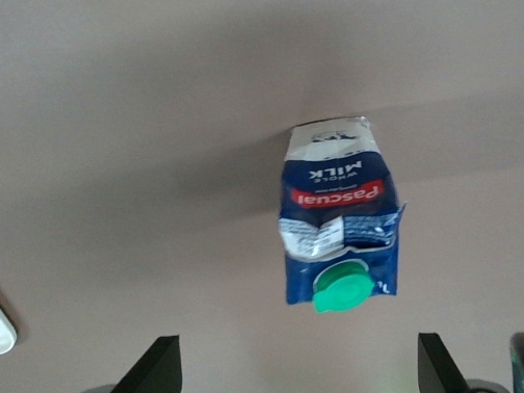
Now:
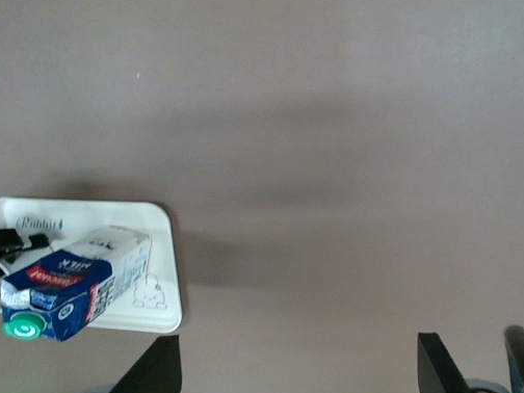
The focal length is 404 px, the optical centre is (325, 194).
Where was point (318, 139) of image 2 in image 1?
[85, 83]
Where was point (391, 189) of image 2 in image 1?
[205, 132]
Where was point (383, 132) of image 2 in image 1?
[167, 56]
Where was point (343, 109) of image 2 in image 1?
[101, 32]
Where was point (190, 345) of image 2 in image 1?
[45, 358]
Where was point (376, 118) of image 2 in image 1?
[151, 36]
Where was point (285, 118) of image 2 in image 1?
[26, 60]
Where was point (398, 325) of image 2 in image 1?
[270, 290]
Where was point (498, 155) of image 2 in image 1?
[329, 59]
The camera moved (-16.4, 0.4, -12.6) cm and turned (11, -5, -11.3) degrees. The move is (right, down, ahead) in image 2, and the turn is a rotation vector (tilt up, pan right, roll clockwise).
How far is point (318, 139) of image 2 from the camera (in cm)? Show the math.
Same point in image 1: (85, 83)
Lens distortion: small
Without the rotation = (85, 83) rotated by (-11, 5, 11.3) degrees = (155, 128)
Shift in x = 155 - 318 = -163 px
Pixels from centre = 155 - 325 = -170 px
Depth = (focal length · move right - pixels from centre · move ahead) / shift = (404 · (-16.4) - (-170) · (-12.6)) / (-163) = (-6625.6 - 2142) / (-163) = -8767.6 / (-163) = 53.8 cm
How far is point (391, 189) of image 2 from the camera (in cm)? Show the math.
Same point in image 1: (205, 132)
Lens distortion: small
Without the rotation = (205, 132) rotated by (-11, 5, 11.3) degrees = (250, 192)
Shift in x = 250 - 391 = -141 px
Pixels from centre = 250 - 325 = -75 px
Depth = (focal length · move right - pixels from centre · move ahead) / shift = (404 · (-16.4) - (-75) · (-12.6)) / (-141) = (-6625.6 - 945) / (-141) = -7570.6 / (-141) = 53.7 cm
